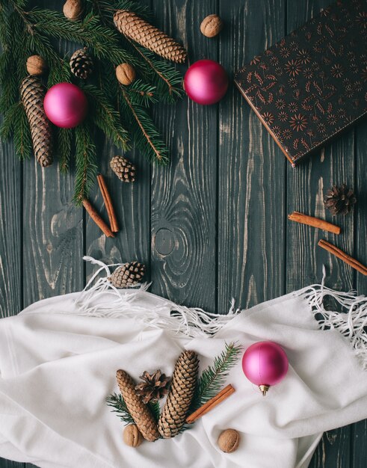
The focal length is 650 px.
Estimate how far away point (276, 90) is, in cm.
91.5
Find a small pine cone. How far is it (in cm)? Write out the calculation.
Pixel: (37, 119)
Edges: (28, 76), (46, 165)
Size in the image = sqrt((46 - 28)**2 + (165 - 76)**2) = 91 px
Physical size ~ 13.2 cm
Depth = focal length * physical size / size in the image = 650 * 13.2 / 91 = 94.3 cm
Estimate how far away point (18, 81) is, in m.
0.96
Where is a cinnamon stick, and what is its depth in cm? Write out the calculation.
Pixel: (108, 203)
Edges: (99, 174), (116, 232)
Size in the image = sqrt((116 - 99)**2 + (232 - 174)**2) = 60 px
Physical size ~ 8.9 cm
Depth = focal length * physical size / size in the image = 650 * 8.9 / 60 = 96.4 cm
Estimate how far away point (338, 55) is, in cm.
91.1
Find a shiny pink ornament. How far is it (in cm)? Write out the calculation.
Pixel: (264, 364)
Edges: (264, 395), (266, 341)
Size in the image = sqrt((266 - 264)**2 + (395 - 341)**2) = 54 px
Physical size ~ 7.3 cm
Depth = focal length * physical size / size in the image = 650 * 7.3 / 54 = 87.9 cm
